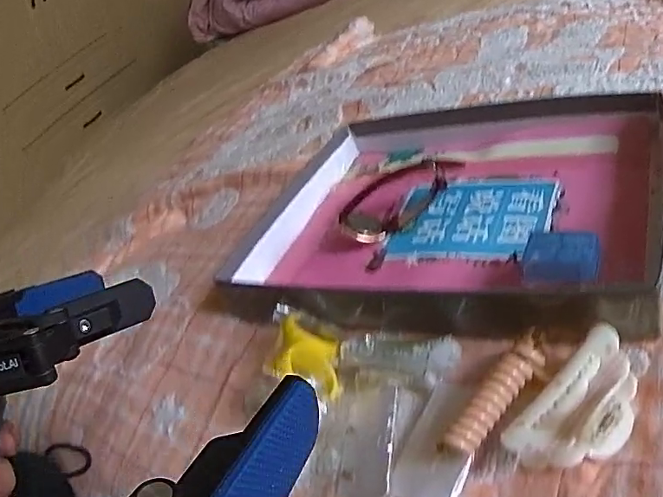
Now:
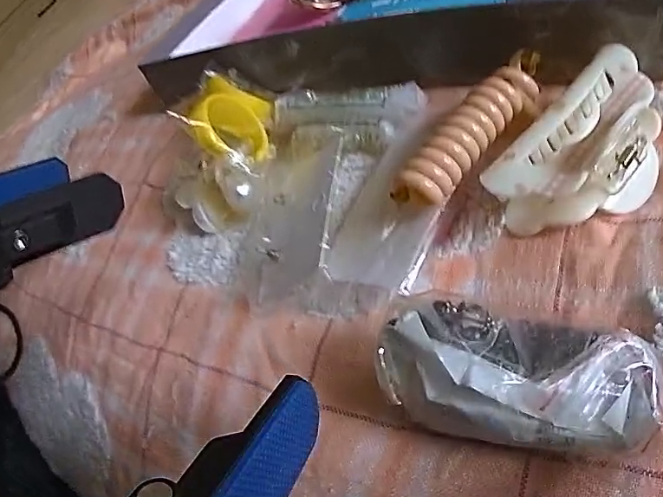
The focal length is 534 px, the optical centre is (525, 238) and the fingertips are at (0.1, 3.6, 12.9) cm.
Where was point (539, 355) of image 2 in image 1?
out of view
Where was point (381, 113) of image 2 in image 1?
[426, 366]
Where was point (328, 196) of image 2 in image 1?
[388, 436]
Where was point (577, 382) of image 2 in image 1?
out of view
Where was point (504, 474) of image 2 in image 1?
out of view
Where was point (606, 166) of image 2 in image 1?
[590, 430]
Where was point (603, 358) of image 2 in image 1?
out of view
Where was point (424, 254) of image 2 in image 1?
[461, 485]
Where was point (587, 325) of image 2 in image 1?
out of view
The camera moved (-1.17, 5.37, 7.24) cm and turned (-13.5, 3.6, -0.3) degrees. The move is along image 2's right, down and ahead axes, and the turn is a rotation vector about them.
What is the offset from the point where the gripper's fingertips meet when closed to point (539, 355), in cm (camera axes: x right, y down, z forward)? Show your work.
In image 1: out of view, so can't triangulate
Estimated depth ≈ 12.9 cm
Right of the camera = (x - centre x) × depth / focal length = (539 - 525) × 12.9 / 534 = 0.3 cm
Down from the camera = (y - centre y) × depth / focal length = (355 - 238) × 12.9 / 534 = 2.8 cm
From the fingertips = (right, down, depth) - fingertips = (0.3, 2.8, 12.9) - (0.1, 3.6, 12.9) = (0.2, -0.8, 0.0) cm
Would the fingertips close on that exact spot? yes
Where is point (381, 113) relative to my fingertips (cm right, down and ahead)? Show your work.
In image 1: (426, 366)
Lens distortion: too large to triangulate
Estimated depth ≈ 21.2 cm
Right of the camera ≈ -6.0 cm
Down from the camera ≈ -5.2 cm
From the fingertips = (right, down, depth) - fingertips = (-6.0, -5.2, 21.2) - (0.1, 3.6, 12.9) = (-6.1, -8.8, 8.3) cm
Would the fingertips close on that exact spot? no
